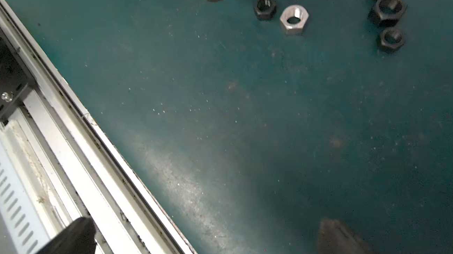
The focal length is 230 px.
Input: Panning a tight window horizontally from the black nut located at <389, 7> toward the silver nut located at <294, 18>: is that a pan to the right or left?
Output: Left.
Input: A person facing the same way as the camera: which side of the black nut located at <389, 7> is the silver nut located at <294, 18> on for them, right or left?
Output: Left.
